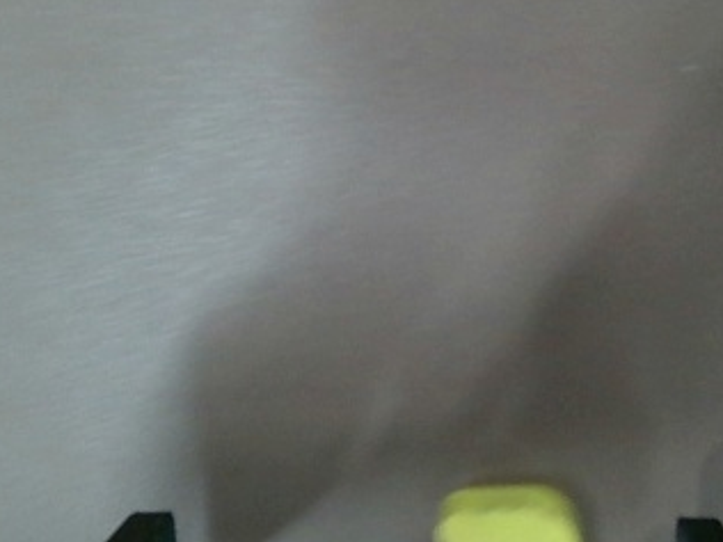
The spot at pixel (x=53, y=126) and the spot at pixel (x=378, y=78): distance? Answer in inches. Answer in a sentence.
Taking depth into account, the spot at pixel (x=53, y=126) and the spot at pixel (x=378, y=78) are 2.2 inches apart.
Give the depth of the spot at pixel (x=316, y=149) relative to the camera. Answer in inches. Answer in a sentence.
The spot at pixel (x=316, y=149) appears at a camera distance of 5.9 inches.
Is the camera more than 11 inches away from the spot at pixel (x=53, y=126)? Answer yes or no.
no
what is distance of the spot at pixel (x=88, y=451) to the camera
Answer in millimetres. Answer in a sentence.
The spot at pixel (x=88, y=451) has a depth from the camera of 172 millimetres.
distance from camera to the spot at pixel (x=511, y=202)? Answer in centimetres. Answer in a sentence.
The spot at pixel (x=511, y=202) has a depth from the camera of 14.7 centimetres.
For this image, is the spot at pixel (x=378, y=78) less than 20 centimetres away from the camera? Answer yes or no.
yes
